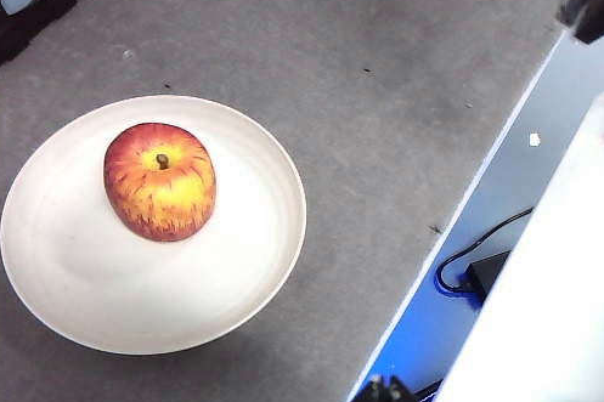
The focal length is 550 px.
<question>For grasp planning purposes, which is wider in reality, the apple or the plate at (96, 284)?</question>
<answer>the plate</answer>
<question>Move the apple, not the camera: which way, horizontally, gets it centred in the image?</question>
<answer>right</answer>
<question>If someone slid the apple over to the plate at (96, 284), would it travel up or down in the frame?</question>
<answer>down</answer>
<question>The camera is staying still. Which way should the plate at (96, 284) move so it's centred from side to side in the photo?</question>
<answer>right</answer>
